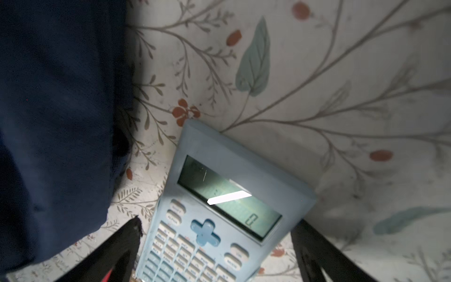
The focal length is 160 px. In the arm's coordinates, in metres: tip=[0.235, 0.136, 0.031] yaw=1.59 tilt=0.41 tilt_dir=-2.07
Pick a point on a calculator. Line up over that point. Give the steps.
Calculator: at (207, 249)
Spot straight below the gripper: (218, 222)
Offset right in the picture ≈ -0.007 m
Offset up in the picture ≈ -0.023 m
Picture right, in the arm's axes = (cos(yaw), sin(yaw)) = (cos(1.59), sin(1.59)) = (-0.019, 1.000)
Picture up, in the arm's axes = (-sin(yaw), cos(yaw)) = (-1.000, -0.019)
Move = offset right × picture right + offset up × picture up = -0.007 × (-0.019, 1.000) + (-0.023) × (-1.000, -0.019) = (0.023, -0.007) m
Goal = tip + move = (0.235, 0.136) + (0.023, -0.007) = (0.258, 0.129) m
Length of the move = √(0.023² + (-0.007)²) = 0.024 m
Lined up to begin with (within 0.02 m)? 0.024 ≥ 0.02, so no
